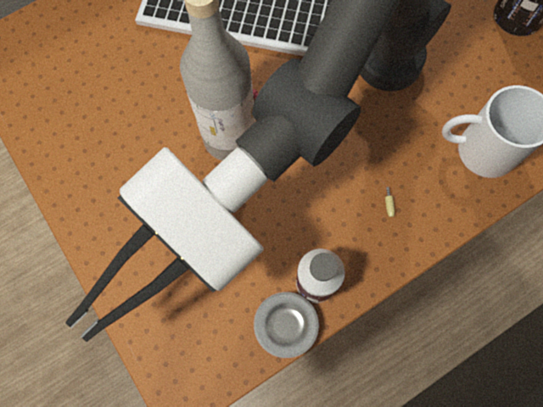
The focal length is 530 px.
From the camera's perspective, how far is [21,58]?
0.79 m

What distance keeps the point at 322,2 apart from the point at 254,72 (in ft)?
0.49

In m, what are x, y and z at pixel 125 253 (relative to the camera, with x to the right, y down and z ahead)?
(-0.138, 0.047, 0.498)

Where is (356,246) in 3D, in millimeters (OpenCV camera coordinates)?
(112, 57, 697)

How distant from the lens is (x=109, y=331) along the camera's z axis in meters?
0.67

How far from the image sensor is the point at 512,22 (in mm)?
765

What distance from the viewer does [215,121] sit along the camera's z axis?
61.8 cm

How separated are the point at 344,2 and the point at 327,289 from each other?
0.995ft

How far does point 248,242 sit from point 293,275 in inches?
7.85

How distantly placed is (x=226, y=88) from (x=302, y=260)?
212 mm

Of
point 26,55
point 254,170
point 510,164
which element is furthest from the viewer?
point 26,55

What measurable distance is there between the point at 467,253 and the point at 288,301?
112.1cm

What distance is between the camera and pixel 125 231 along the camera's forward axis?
70.7 cm

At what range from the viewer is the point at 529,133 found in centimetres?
69.5

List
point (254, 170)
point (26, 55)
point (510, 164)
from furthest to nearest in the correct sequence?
point (26, 55), point (510, 164), point (254, 170)

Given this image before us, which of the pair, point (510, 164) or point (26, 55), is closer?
point (510, 164)

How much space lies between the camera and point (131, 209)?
49.7cm

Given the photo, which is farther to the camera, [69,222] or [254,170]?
[69,222]

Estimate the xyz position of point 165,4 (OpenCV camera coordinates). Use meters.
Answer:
(-0.161, -0.300, 0.795)

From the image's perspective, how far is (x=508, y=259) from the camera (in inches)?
63.70

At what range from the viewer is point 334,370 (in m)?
1.53

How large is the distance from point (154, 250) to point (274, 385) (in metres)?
0.95
